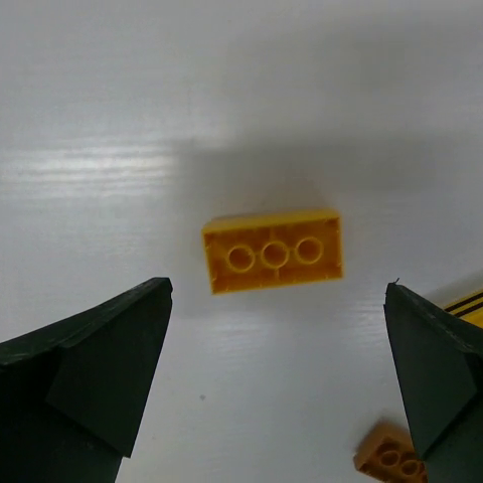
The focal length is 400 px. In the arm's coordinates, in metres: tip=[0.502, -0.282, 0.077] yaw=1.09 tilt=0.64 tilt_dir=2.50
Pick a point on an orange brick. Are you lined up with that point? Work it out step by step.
Orange brick: pixel (272, 253)
Spot straight below the gripper: (270, 262)
Gap right in the picture: about 0.001 m
Gap up in the picture: about 0.003 m
Picture right, in the arm's axes = (cos(yaw), sin(yaw)) = (cos(1.09), sin(1.09)) = (0.462, 0.887)
Picture up, in the arm's axes = (-sin(yaw), cos(yaw)) = (-0.887, 0.462)
Move = gap right * picture right + gap up * picture up = 0.001 * (0.462, 0.887) + 0.003 * (-0.887, 0.462) = (-0.002, 0.002) m
New position = tip + move = (0.502, -0.282) + (-0.002, 0.002) = (0.500, -0.280) m
Length of the move = sqrt((-0.002)^2 + 0.002^2) = 0.003 m
Lined up (within 0.02 m)? 0.003 < 0.02, so yes
